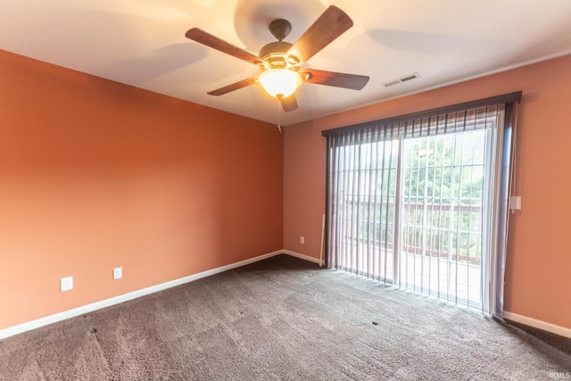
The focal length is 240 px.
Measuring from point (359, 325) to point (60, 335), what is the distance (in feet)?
8.76

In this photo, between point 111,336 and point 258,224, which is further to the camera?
point 258,224

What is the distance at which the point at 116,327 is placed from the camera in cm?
220

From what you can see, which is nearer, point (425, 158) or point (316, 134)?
point (425, 158)

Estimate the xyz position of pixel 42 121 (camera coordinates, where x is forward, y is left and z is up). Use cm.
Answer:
(220, 224, 63)

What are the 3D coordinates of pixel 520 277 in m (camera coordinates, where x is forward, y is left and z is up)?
(2.27, -2.23, -0.82)

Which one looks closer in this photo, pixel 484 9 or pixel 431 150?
pixel 484 9

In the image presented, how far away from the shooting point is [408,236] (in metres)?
2.96

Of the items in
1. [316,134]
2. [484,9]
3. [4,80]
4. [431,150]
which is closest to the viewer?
[484,9]

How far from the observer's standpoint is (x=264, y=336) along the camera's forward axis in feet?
6.86

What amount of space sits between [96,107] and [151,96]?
58 cm

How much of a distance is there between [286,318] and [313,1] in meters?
2.60

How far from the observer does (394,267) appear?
10.1 feet

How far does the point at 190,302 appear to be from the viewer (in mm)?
2682

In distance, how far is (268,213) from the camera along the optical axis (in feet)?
13.9

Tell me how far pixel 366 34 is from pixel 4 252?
349 cm

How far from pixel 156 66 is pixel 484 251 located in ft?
12.2

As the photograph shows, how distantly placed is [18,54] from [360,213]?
392cm

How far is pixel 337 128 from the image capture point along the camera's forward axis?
3.57m

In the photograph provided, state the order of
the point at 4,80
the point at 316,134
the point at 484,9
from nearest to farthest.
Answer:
the point at 484,9 < the point at 4,80 < the point at 316,134

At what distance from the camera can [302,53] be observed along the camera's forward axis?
1.53 m

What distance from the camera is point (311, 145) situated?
4016 mm

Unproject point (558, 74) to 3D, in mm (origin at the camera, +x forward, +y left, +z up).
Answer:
(2086, -2373, 1010)
